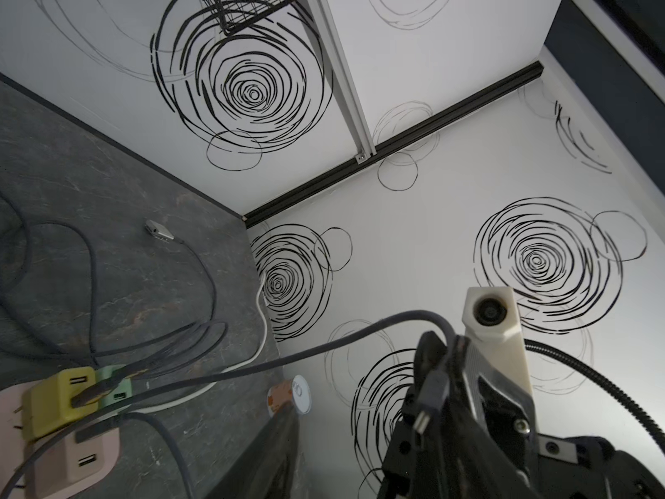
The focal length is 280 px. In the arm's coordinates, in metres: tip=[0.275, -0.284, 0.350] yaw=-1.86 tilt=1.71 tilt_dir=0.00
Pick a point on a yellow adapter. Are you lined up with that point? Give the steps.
Yellow adapter: pixel (47, 411)
Going straight down, the gripper lands at: (372, 410)
Offset right in the image ≈ -0.037 m
Offset up in the image ≈ 0.120 m
Image right, in the arm's axes = (cos(yaw), sin(yaw)) = (cos(-1.86), sin(-1.86)) = (-0.285, -0.958)
Image up, in the arm's axes = (-sin(yaw), cos(yaw)) = (0.958, -0.285)
Move = offset right × image right + offset up × image up = -0.037 × (-0.285, -0.958) + 0.120 × (0.958, -0.285) = (0.126, 0.001) m
Target = tip + move = (0.275, -0.284) + (0.126, 0.001) = (0.401, -0.283) m
Distance to move = √(0.126² + 0.001²) = 0.126 m
Lined up (within 0.02 m)? 0.126 ≥ 0.02, so no
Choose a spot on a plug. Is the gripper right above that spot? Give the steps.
Plug: pixel (69, 461)
Going straight down, the gripper lands at: (372, 410)
Offset right in the image ≈ 0.003 m
Offset up in the image ≈ 0.106 m (measured parallel to the ground, though from here the point appears below the landing spot)
Image right, in the arm's axes = (cos(yaw), sin(yaw)) = (cos(-1.86), sin(-1.86)) = (-0.285, -0.958)
Image up, in the arm's axes = (-sin(yaw), cos(yaw)) = (0.958, -0.285)
Move = offset right × image right + offset up × image up = 0.003 × (-0.285, -0.958) + 0.106 × (0.958, -0.285) = (0.101, -0.033) m
Target = tip + move = (0.275, -0.284) + (0.101, -0.033) = (0.376, -0.317) m
Distance to move = √(0.101² + (-0.033)²) = 0.106 m
Lined up (within 0.02 m)? 0.106 ≥ 0.02, so no
